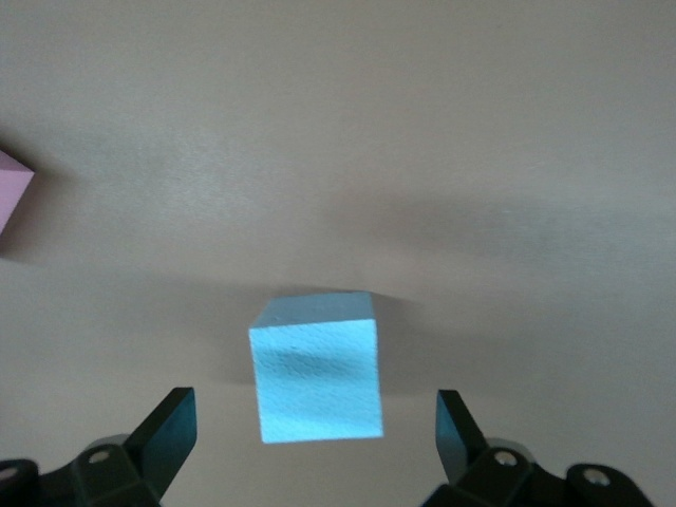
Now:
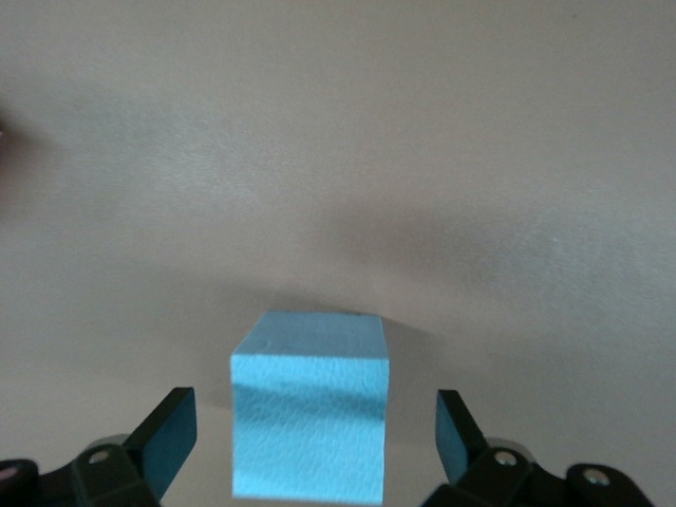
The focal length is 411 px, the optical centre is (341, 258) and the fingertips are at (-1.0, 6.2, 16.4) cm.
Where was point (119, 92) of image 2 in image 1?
[131, 128]
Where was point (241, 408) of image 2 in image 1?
[261, 370]
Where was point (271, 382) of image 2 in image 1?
[283, 347]
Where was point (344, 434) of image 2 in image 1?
[346, 383]
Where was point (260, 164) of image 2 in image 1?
[254, 175]
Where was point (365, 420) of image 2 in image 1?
[362, 370]
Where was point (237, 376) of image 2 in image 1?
[255, 345]
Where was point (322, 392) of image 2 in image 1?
[323, 350]
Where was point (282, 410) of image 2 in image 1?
[294, 368]
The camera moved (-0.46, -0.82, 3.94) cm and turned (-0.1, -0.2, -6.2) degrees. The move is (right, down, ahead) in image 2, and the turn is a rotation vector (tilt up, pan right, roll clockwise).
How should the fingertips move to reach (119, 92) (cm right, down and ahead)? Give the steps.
Match in image 1: (131, 128)
Lens distortion: small
Without the rotation = (131, 128) rotated by (0.1, 0.2, 6.2) degrees = (148, 106)
Shift in x = 148 - 119 = 29 px
Pixels from centre = 148 - 341 = -193 px
Depth = (focal length × move right - pixels from centre × move ahead) / shift = (411 × (-0.46) - (-193) × 3.94) / 29 = (-189.06 - (-760.42)) / 29 = 571.36 / 29 = 19.7 cm
Right of the camera = (x - centre x) × depth / focal length = (119 - 341) × 19.7 / 411 = -10.6 cm
Down from the camera = (y - centre y) × depth / focal length = (92 - 258) × 19.7 / 411 = -8.0 cm
From the fingertips = (right, down, depth) - fingertips = (-10.6, -8.0, 19.7) - (-1.0, 6.2, 16.4) = (-9.6, -14.2, 3.3) cm
Would the fingertips close on that exact spot? no
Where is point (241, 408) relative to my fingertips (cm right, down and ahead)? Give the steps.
Match in image 1: (261, 370)
Lens distortion: small
Without the rotation = (261, 370) rotated by (0.1, 0.2, 6.2) degrees = (251, 360)
Shift in y = 360 - 408 = -48 px
Pixels from centre = 360 - 258 = 102 px
Depth = (focal length × move down - pixels from centre × move ahead) / shift = (411 × (-0.82) - 102 × 3.94) / (-48) = (-337.02 - 401.88) / (-48) = -738.9 / (-48) = 15.4 cm
Right of the camera = (x - centre x) × depth / focal length = (241 - 341) × 15.4 / 411 = -3.7 cm
Down from the camera = (y - centre y) × depth / focal length = (408 - 258) × 15.4 / 411 = 5.6 cm
From the fingertips = (right, down, depth) - fingertips = (-3.7, 5.6, 15.4) - (-1.0, 6.2, 16.4) = (-2.7, -0.6, -1.0) cm
Would the fingertips close on that exact spot? maybe
